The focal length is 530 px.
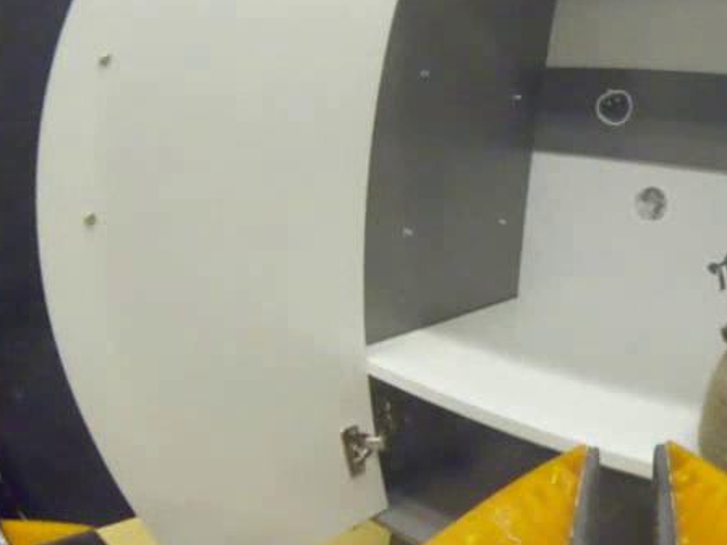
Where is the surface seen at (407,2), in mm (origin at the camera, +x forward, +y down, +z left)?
(397, -258, -12)

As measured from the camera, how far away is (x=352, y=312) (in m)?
0.45

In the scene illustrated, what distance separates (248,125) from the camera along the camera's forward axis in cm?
34.4

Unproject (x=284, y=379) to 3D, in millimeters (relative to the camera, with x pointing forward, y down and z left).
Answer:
(410, 93, 70)

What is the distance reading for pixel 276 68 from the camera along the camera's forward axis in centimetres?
34.3

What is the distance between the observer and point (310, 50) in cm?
35.5

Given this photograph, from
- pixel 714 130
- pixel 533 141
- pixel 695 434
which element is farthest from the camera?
pixel 533 141

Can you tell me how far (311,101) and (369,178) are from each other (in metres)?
0.10

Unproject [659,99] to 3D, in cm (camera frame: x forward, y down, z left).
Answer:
(45.6, -21.5, -29.9)

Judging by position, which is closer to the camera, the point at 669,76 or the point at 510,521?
the point at 510,521

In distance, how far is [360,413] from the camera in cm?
47.0

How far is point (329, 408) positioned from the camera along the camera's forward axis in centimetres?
44.6

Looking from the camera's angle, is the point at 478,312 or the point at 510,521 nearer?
the point at 510,521

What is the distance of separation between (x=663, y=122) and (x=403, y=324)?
0.36m

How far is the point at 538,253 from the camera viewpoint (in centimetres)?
60.7

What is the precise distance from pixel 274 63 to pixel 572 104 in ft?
1.22

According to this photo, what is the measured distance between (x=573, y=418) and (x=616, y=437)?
4.0cm

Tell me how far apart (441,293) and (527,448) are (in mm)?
263

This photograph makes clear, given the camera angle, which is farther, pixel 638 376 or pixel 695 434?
pixel 638 376

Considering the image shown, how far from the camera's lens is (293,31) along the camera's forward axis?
341 millimetres

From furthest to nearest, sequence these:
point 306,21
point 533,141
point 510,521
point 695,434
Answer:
point 533,141 → point 306,21 → point 695,434 → point 510,521

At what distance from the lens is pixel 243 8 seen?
1.020ft

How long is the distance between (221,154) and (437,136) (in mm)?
226
